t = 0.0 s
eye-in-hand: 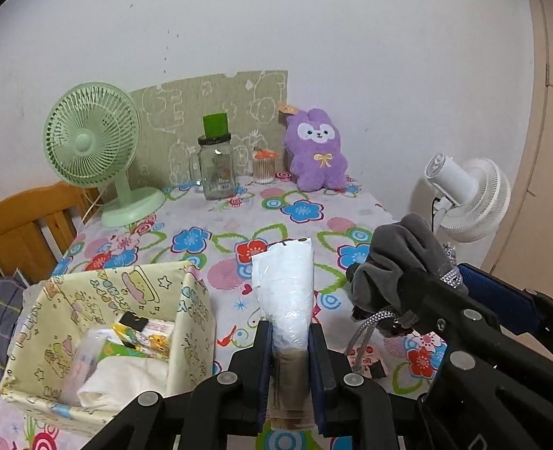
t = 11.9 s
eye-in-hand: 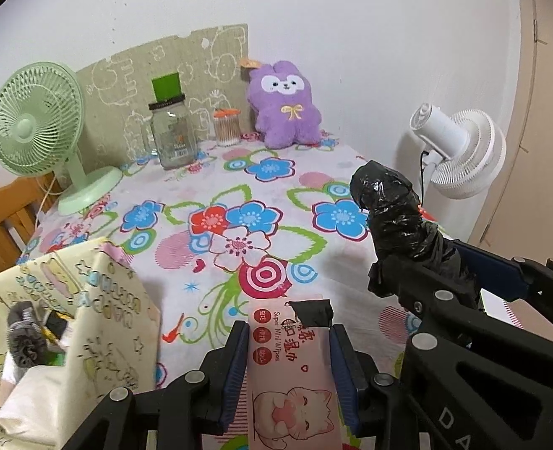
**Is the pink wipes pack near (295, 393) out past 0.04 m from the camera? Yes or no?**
Yes

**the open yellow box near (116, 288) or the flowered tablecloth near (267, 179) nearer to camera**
The open yellow box

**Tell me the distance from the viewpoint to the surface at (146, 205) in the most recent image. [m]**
0.374 m

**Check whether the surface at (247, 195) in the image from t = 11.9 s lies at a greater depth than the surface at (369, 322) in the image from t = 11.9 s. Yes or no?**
Yes

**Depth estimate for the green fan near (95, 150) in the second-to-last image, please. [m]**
0.376 m

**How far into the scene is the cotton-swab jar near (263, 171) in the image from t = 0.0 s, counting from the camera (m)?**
0.622 m

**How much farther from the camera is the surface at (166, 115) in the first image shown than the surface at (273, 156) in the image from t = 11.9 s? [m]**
0.107 m

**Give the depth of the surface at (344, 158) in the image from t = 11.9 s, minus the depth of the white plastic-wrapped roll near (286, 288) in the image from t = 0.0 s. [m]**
0.329 m

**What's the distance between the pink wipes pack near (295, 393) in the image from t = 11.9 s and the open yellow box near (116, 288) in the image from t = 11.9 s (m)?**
0.130 m

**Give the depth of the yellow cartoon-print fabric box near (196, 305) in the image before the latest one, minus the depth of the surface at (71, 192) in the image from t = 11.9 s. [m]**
-0.230 m

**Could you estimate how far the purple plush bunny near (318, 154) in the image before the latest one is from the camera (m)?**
0.566 m

